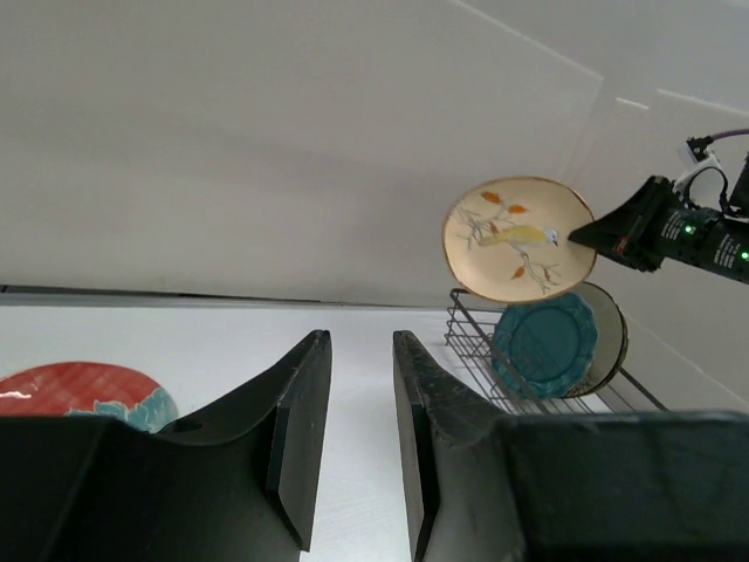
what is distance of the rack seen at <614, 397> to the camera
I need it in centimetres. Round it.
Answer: 91cm
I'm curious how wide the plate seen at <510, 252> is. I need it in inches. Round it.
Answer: 6in
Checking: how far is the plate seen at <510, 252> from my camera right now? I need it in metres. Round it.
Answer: 0.60m
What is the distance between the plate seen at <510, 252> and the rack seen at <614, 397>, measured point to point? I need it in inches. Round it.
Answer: 20in
